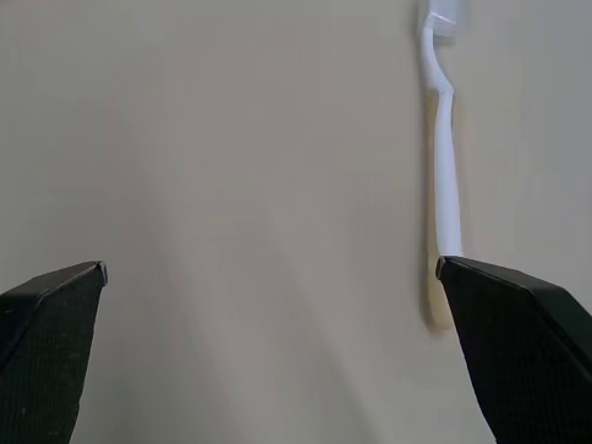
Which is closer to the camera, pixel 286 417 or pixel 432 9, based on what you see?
pixel 286 417

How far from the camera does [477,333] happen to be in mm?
90

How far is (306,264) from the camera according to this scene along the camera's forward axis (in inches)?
7.71

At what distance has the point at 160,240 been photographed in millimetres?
199

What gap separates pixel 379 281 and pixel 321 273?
2.3 centimetres

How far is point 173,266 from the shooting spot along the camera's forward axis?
19.3cm

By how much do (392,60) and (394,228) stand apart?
3.66 inches

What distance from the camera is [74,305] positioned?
3.25 inches

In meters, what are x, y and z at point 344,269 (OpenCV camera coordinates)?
(0.019, 0.019, 0.195)

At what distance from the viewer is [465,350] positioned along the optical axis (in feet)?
0.312

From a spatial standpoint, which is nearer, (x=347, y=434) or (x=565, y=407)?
(x=565, y=407)

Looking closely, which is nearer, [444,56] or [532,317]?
[532,317]

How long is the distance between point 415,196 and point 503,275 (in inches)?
4.98

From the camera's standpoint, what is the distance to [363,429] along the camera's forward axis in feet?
0.535

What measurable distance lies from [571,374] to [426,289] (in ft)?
0.410

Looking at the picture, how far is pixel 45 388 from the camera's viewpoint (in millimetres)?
68

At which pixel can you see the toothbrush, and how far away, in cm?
(440,170), 20.9 cm

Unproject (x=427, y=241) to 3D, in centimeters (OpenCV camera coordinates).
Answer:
(5.3, 0.8, 19.9)
